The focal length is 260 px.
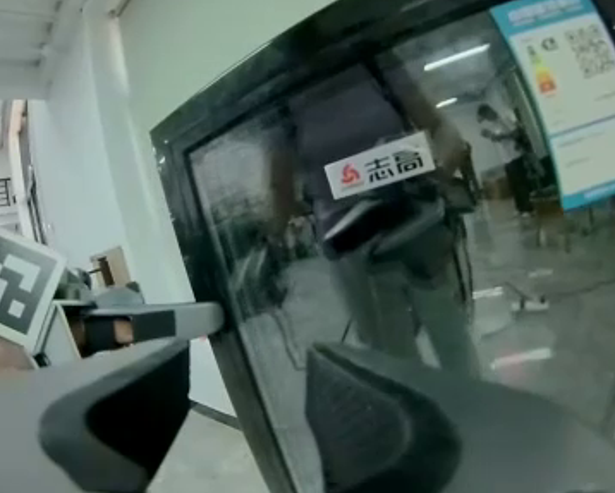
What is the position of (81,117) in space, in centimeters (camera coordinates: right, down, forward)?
(-138.5, -78.8, 110.1)

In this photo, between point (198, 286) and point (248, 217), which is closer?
point (248, 217)

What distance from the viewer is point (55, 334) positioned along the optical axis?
0.338 ft

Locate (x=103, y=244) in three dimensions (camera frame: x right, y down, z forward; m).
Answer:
(-1.214, 0.022, 1.268)

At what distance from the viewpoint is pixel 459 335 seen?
5.96 inches

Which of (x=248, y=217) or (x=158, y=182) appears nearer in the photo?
(x=248, y=217)

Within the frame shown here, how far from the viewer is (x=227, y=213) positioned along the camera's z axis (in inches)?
6.72

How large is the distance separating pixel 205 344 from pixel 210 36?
4.815ft

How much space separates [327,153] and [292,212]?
0.148 ft

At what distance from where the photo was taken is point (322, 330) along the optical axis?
16.5 centimetres

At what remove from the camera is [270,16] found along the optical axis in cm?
72.6

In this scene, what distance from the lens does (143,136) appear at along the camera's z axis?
1.170 metres

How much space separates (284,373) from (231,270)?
83mm

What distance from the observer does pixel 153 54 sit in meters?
0.984

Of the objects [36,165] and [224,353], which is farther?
[36,165]

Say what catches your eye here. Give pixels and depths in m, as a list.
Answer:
- door (454, 217): 0.150 m

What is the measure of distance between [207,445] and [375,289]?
4.430 ft

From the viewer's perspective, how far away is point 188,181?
17.9 centimetres
